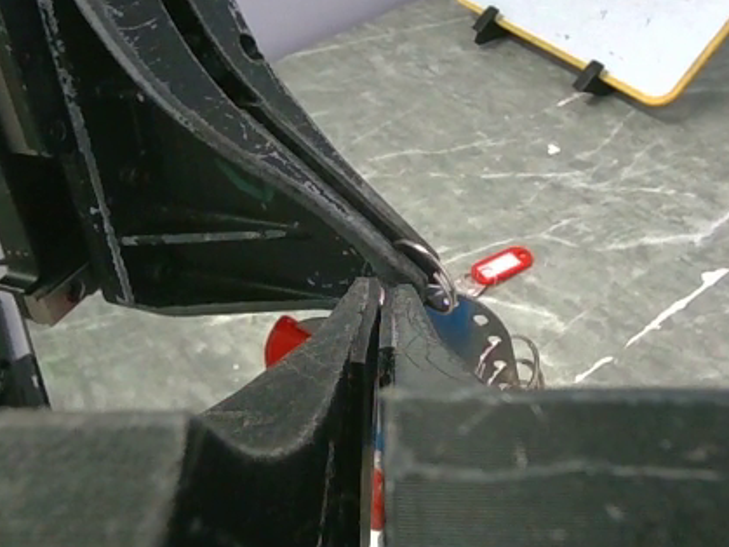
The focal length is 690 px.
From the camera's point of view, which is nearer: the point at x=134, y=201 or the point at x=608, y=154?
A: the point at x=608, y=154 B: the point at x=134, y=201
B
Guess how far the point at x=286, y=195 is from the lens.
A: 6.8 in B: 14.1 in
A
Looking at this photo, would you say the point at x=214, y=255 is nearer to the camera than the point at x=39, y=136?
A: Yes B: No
B
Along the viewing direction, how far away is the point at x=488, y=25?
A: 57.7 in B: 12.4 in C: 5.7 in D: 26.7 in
D
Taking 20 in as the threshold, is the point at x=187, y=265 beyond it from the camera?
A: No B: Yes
A
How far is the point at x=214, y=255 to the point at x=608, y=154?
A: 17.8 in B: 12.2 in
A
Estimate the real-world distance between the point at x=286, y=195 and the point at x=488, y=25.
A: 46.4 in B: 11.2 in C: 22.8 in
C
